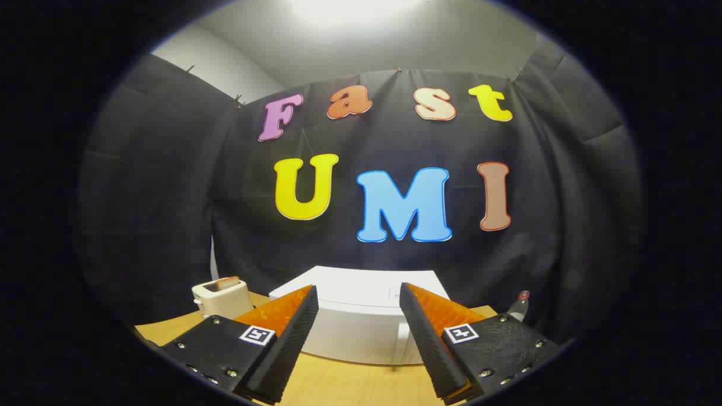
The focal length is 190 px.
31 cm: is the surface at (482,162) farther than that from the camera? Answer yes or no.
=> Yes
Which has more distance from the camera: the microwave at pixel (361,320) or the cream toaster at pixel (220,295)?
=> cream toaster
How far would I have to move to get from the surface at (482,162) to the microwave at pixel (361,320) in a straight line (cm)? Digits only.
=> 72.4
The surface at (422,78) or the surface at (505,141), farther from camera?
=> surface at (422,78)
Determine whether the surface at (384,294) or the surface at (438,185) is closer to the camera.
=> surface at (384,294)
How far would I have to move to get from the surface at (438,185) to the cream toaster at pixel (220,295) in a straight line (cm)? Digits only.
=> 87.0
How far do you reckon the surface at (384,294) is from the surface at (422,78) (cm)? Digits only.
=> 109.9
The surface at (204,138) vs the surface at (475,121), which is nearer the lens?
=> surface at (475,121)
